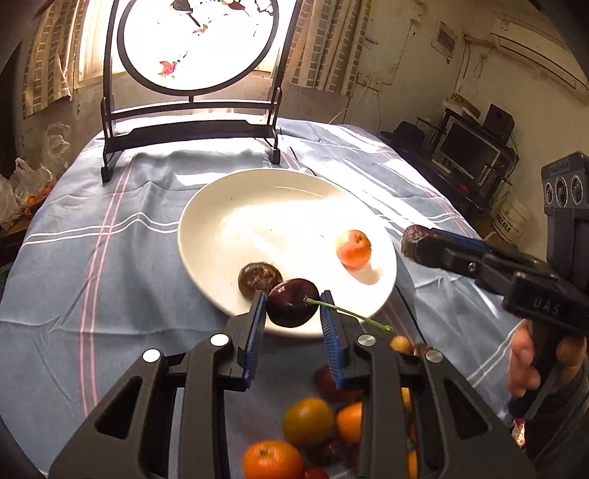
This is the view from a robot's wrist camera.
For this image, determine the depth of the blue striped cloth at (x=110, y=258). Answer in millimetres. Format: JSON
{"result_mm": 198}
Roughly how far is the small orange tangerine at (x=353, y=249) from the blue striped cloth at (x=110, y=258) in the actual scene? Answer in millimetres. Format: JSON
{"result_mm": 280}
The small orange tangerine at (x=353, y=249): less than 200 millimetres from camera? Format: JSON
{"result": false}
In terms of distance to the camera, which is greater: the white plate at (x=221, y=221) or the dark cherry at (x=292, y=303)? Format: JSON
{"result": "white plate"}
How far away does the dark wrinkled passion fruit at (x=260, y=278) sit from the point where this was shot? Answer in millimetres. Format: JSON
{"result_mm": 203}
